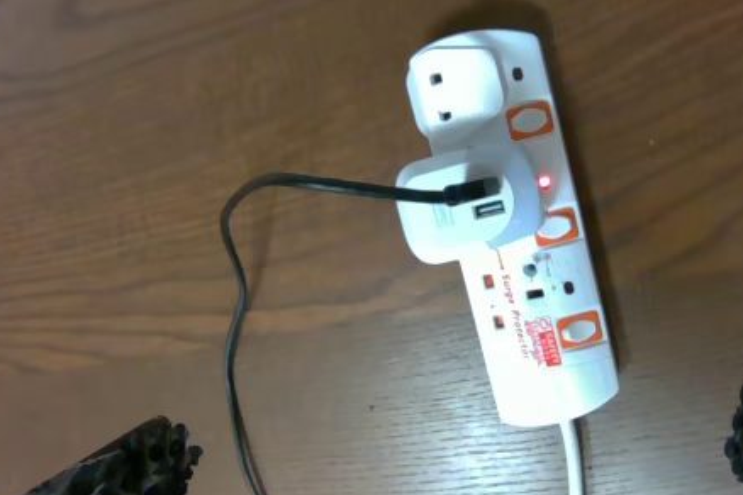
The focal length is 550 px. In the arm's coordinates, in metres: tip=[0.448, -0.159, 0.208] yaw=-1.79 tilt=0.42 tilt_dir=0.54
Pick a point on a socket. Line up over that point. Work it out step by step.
Socket: pixel (531, 231)
Where the gripper would land: (551, 267)
Offset right in the image ≈ -0.007 m
Offset up in the image ≈ 0.020 m
Image right, in the arm's axes = (cos(yaw), sin(yaw)) = (cos(-1.79), sin(-1.79)) = (-0.217, -0.976)
Image up, in the arm's axes = (-sin(yaw), cos(yaw)) = (0.976, -0.217)
Move = offset right × image right + offset up × image up = -0.007 × (-0.217, -0.976) + 0.020 × (0.976, -0.217) = (0.021, 0.002) m
Target = tip + move = (0.448, -0.159) + (0.021, 0.002) = (0.469, -0.157) m
Distance to move = √(0.021² + 0.002²) = 0.021 m
Lined up before moving (within 0.02 m)? 0.021 ≥ 0.02, so no
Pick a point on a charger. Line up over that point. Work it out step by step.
Charger: pixel (241, 283)
Where the gripper would land: (551, 267)
Offset right in the image ≈ -0.204 m
Offset up in the image ≈ -0.027 m
Image right, in the arm's axes = (cos(yaw), sin(yaw)) = (cos(-1.79), sin(-1.79)) = (-0.217, -0.976)
Image up, in the arm's axes = (-sin(yaw), cos(yaw)) = (0.976, -0.217)
Move = offset right × image right + offset up × image up = -0.204 × (-0.217, -0.976) + (-0.027) × (0.976, -0.217) = (0.018, 0.205) m
Target = tip + move = (0.448, -0.159) + (0.018, 0.205) = (0.466, 0.046) m
Distance to move = √(0.018² + 0.205²) = 0.206 m
Lined up before moving (within 0.02 m)? 0.206 ≥ 0.02, so no
